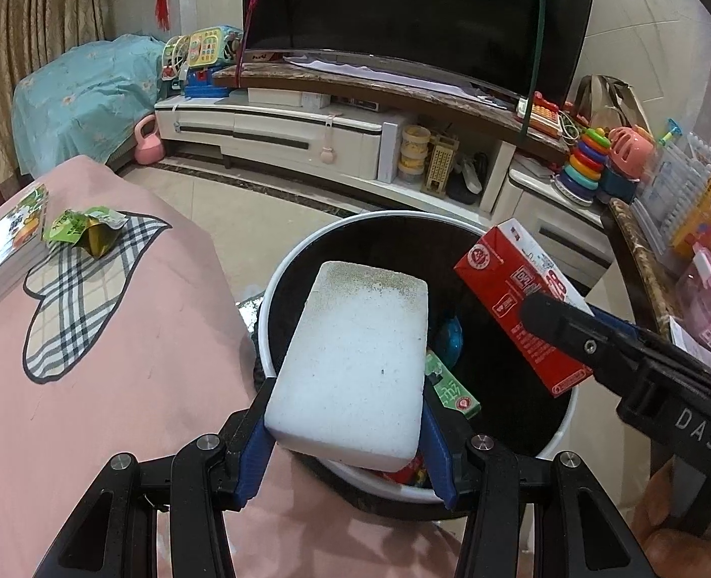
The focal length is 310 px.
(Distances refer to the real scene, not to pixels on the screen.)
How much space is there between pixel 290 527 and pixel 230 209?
43.30 inches

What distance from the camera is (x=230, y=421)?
0.08 metres

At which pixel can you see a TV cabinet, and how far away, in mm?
(309, 130), 936 mm

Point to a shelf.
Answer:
(637, 256)

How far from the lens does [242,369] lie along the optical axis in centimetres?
16.6

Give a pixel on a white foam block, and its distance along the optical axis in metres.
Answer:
(354, 357), 0.100 metres

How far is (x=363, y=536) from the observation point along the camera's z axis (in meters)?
0.12

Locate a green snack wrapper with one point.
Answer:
(87, 226)

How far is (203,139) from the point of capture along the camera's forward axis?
3.732 ft

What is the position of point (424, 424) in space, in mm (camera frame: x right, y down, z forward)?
(22, 42, 90)

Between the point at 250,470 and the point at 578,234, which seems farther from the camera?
the point at 578,234

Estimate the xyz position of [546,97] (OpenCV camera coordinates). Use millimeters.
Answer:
(578, -583, 671)

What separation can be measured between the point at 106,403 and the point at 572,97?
1301 millimetres

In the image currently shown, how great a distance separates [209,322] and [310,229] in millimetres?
845

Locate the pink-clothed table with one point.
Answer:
[107,352]

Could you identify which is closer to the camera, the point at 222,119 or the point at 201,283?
the point at 201,283

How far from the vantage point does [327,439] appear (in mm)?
81

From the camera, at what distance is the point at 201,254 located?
0.837ft

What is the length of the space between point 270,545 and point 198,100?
147.8cm

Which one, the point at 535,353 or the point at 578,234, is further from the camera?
the point at 578,234

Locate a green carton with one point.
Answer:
(453, 397)

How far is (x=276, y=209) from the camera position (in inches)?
41.48

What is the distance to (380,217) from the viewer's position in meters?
0.23
